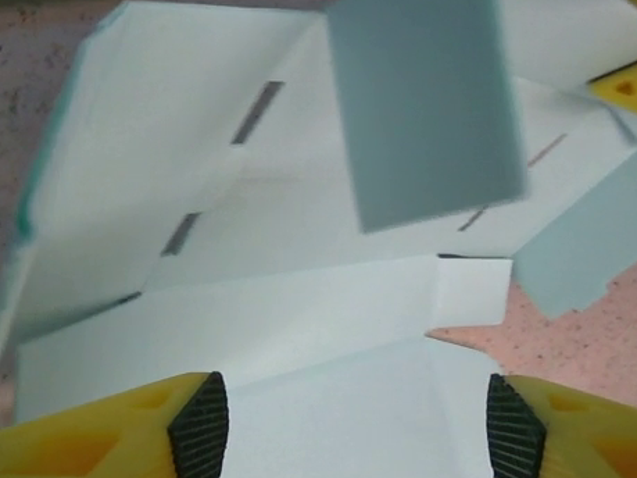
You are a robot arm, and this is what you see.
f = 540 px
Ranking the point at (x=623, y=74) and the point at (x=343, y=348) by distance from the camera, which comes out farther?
point at (x=343, y=348)
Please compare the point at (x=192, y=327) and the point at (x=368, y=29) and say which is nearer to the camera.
point at (x=368, y=29)
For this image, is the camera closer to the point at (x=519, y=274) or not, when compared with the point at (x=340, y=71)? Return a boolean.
false
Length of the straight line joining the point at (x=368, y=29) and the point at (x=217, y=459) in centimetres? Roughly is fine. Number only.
8
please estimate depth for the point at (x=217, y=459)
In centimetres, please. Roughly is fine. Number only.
9
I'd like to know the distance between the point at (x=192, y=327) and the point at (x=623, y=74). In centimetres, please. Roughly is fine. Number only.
16
